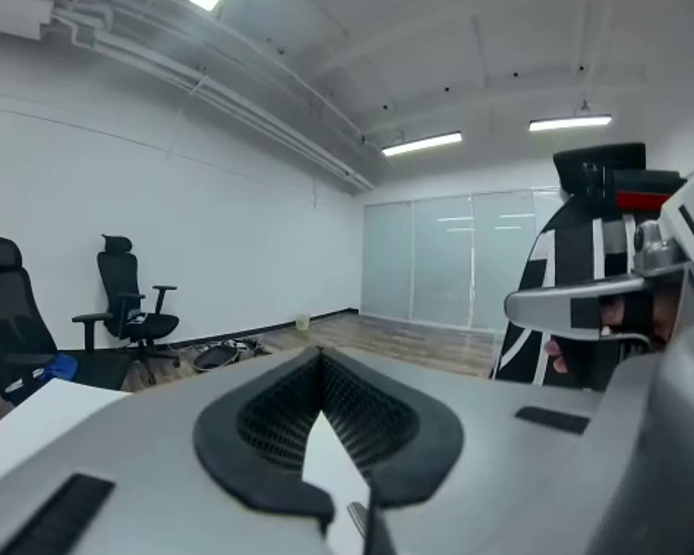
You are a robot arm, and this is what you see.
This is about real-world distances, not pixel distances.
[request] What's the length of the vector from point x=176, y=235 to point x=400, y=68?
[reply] Roughly 3533 mm.
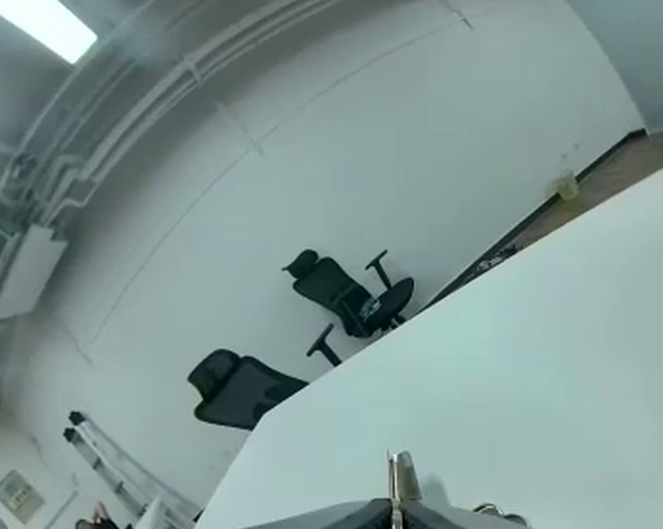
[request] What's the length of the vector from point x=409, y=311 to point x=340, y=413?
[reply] Roughly 2220 mm.
